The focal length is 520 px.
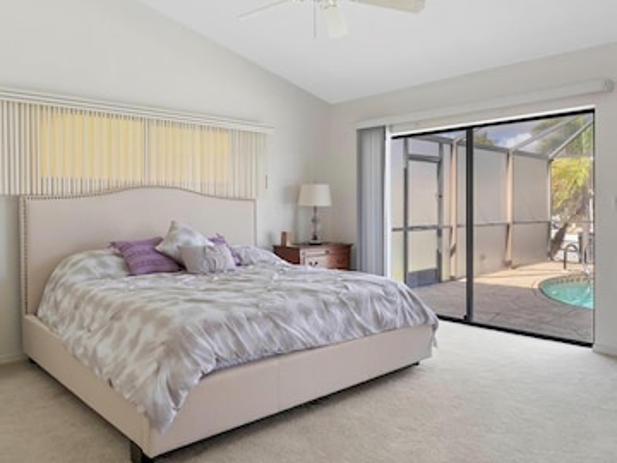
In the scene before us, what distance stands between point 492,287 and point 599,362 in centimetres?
193

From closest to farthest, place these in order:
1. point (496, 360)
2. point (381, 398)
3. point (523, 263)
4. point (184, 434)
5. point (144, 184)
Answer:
point (184, 434)
point (381, 398)
point (496, 360)
point (144, 184)
point (523, 263)

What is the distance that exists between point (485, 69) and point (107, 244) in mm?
3665

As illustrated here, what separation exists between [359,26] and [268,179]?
1.99m

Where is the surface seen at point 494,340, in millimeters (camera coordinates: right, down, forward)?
(1646, 953, 4565)

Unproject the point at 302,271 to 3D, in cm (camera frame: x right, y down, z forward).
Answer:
(-4, 31, 415)

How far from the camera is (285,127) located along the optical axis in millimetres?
5820

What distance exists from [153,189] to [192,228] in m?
0.50

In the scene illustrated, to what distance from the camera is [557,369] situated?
373 cm

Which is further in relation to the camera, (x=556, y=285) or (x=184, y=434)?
(x=556, y=285)

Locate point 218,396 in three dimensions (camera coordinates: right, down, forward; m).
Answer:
(-0.44, 0.81, 2.62)

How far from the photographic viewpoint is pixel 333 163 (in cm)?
620

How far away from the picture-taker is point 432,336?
3.84 meters

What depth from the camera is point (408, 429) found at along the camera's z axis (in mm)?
2803

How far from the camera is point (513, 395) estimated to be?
326cm

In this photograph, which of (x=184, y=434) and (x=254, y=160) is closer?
(x=184, y=434)

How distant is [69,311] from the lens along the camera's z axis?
135 inches

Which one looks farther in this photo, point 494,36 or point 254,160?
point 254,160

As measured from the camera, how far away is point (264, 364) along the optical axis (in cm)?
281

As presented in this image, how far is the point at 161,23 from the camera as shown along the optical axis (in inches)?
188

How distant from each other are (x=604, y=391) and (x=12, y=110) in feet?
15.1

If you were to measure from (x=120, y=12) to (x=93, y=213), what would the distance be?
1.77 meters

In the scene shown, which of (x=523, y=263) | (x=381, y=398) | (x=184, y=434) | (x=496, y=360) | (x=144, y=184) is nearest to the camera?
(x=184, y=434)
